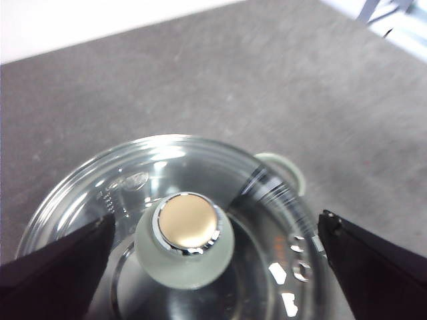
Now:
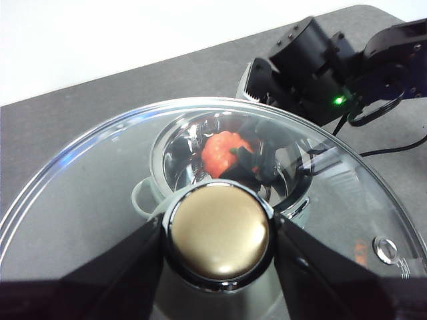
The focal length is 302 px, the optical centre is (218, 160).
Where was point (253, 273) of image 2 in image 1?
moved
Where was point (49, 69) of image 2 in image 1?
out of view
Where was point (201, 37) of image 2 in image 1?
[106, 19]
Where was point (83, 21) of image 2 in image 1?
out of view
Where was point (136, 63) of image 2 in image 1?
[5, 57]
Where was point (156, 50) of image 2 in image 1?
[36, 38]
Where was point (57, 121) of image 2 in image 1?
out of view
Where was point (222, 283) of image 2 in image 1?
moved
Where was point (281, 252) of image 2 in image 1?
on the gripper
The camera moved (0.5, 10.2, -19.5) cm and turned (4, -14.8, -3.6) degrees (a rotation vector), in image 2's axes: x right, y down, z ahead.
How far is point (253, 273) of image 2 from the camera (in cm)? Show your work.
Same point in image 1: it moved, so can't triangulate
Estimated depth: about 10.3 cm
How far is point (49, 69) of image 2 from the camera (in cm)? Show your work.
Same point in image 1: out of view, so can't triangulate
Estimated depth: about 71.0 cm
